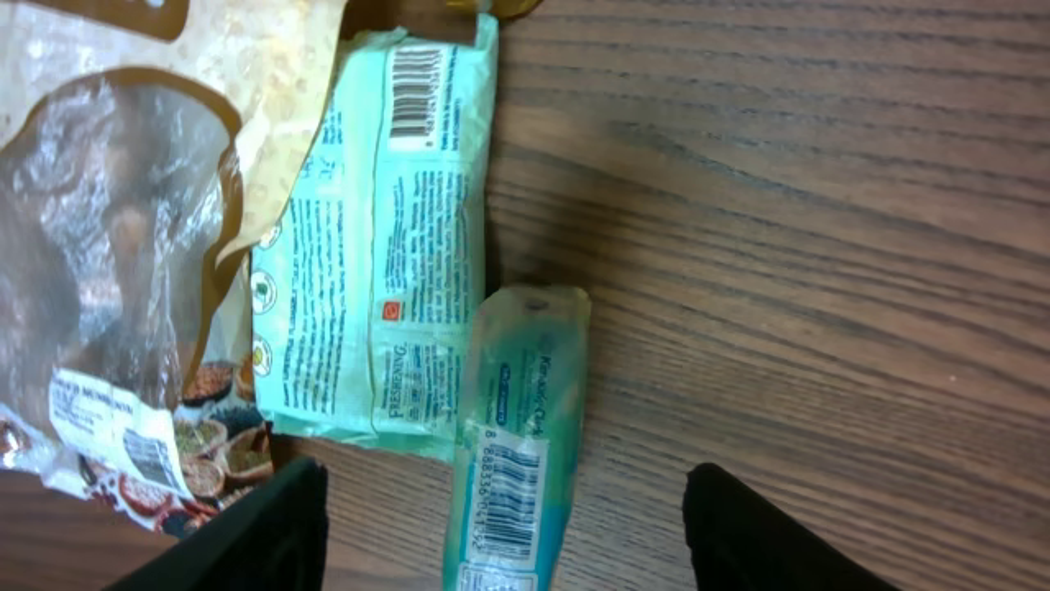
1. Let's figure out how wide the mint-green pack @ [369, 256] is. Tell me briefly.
Looks like 2.4 inches.
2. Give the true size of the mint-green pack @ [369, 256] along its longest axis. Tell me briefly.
I'd say 4.6 inches.
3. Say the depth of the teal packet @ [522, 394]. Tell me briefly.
Close to 4.6 inches.
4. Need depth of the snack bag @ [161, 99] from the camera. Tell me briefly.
5.8 inches, roughly.
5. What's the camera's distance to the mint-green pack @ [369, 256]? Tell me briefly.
Estimated at 6.0 inches.
